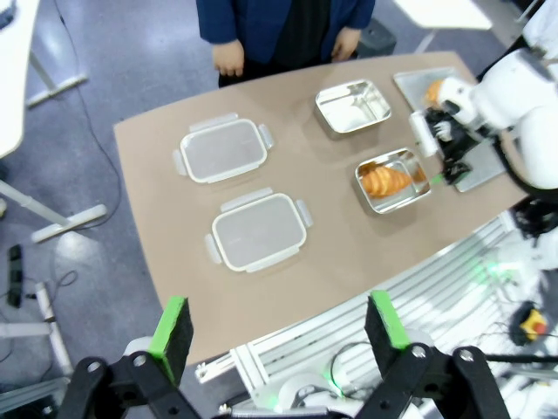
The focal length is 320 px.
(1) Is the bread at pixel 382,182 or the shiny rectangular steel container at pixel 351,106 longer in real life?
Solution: shiny rectangular steel container
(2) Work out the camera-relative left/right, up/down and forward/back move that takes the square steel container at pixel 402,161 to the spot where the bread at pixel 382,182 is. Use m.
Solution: left: 0.076, down: 0.063 and back: 0.055
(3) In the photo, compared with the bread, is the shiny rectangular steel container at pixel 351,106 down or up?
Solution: up
